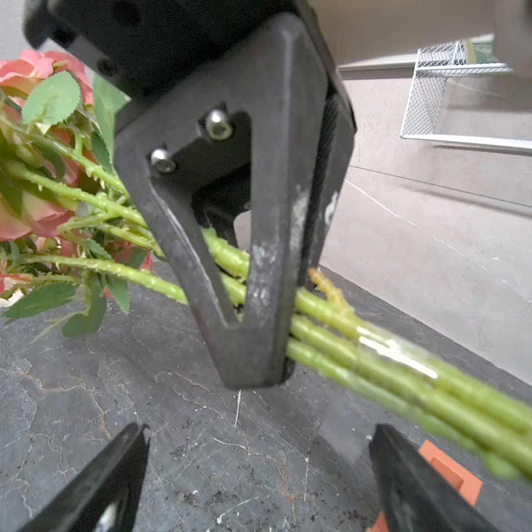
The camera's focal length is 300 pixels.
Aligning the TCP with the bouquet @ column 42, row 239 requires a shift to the left.
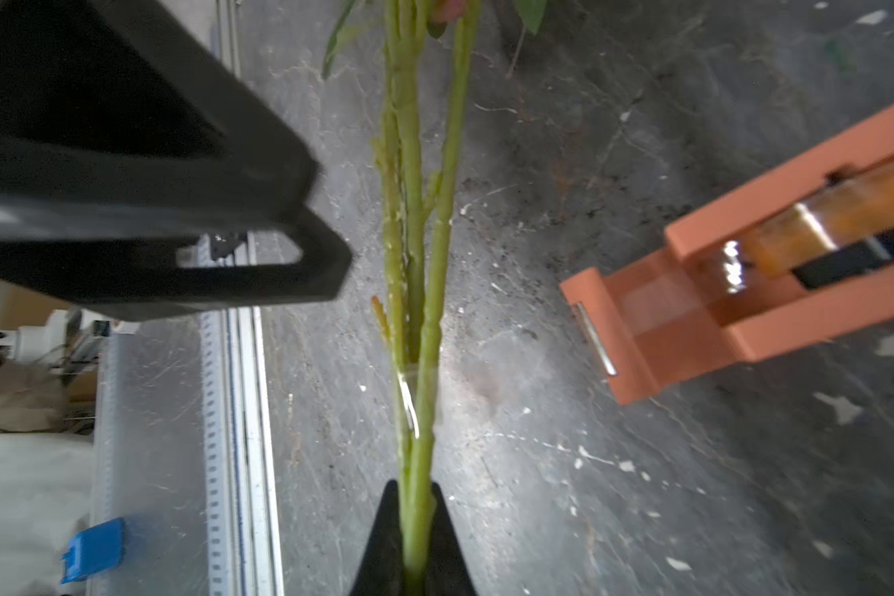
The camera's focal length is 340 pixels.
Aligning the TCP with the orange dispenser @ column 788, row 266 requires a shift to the right.
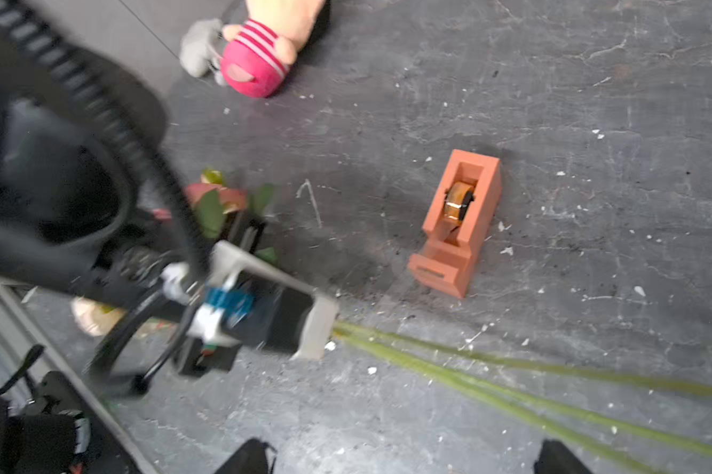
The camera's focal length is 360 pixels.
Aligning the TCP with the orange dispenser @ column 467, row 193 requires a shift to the right.
